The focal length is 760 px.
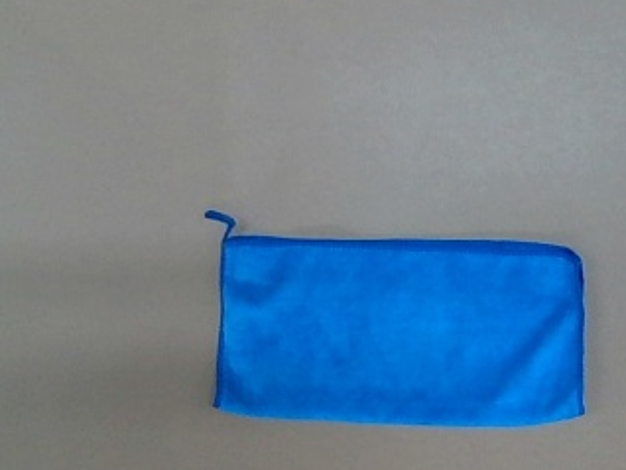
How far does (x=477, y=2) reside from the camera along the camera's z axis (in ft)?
1.932

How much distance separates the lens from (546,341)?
23.75 inches

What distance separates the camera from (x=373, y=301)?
0.615 m

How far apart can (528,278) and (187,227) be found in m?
0.277

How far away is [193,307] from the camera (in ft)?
2.064

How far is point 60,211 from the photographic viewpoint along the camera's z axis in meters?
0.631

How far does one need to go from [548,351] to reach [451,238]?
0.397ft

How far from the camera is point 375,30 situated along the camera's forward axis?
0.598 m

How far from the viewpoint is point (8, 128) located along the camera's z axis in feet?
2.062

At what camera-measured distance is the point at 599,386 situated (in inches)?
23.81

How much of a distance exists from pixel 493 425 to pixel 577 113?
26.2 cm

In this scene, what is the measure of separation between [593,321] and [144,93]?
0.403m

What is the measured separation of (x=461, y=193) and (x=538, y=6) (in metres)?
0.157

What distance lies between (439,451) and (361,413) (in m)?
0.073

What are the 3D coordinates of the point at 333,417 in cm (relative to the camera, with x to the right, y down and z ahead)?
(1.8, 15.1, 62.4)

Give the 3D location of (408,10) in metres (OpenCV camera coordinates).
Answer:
(0.075, -0.175, 0.594)

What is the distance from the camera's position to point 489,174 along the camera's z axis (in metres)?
0.600

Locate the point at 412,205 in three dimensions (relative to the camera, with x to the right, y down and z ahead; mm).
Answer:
(80, -23, 607)
